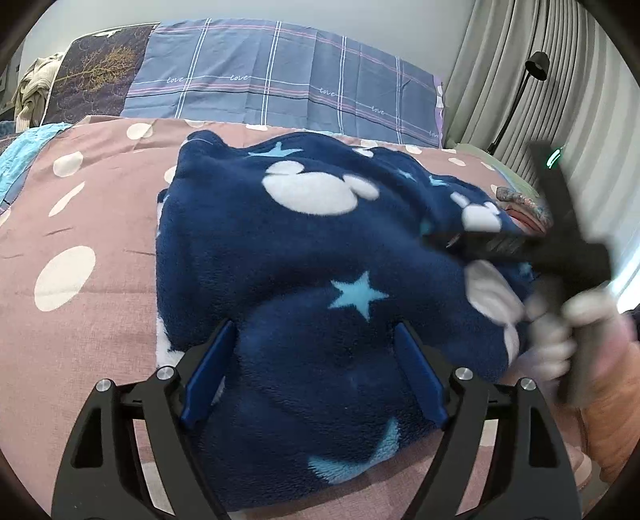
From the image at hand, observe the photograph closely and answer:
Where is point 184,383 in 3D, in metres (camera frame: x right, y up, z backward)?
(-0.044, -0.040, -0.065)

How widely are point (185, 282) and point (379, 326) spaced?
94 millimetres

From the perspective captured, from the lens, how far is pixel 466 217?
0.821 ft

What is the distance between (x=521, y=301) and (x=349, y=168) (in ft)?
0.629

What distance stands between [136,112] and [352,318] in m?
0.958

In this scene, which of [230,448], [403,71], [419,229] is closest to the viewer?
[230,448]

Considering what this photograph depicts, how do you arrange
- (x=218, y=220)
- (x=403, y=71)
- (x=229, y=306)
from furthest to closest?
(x=403, y=71) > (x=218, y=220) > (x=229, y=306)

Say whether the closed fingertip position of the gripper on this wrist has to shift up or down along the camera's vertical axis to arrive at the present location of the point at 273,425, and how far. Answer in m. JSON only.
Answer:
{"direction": "down", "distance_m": 0.027}

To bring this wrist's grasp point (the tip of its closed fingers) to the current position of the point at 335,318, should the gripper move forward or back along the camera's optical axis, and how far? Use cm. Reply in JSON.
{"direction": "back", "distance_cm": 2.4}

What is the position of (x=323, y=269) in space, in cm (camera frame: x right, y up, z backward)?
(0.3, -0.5, -12.2)

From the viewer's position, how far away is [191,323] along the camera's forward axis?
0.098m

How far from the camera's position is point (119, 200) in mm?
192

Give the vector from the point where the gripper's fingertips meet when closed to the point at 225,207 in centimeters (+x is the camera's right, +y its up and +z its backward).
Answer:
(-5.3, 6.6, -0.3)

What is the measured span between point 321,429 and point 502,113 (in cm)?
161.1

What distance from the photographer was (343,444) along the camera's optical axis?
0.250 feet

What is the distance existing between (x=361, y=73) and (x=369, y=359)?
1175 millimetres

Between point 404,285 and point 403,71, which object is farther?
point 403,71

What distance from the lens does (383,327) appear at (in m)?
0.110

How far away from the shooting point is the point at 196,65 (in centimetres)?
62.1

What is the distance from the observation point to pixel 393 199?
7.54 inches

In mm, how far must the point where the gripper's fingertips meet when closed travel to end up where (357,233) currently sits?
57

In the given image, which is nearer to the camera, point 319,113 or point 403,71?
point 319,113

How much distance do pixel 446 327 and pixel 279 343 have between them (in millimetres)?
87

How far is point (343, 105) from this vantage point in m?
0.859

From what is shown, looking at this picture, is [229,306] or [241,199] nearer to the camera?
[229,306]

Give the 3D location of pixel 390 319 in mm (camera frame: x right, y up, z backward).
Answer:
(35, -28, -113)

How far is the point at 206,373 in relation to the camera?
7.6 cm
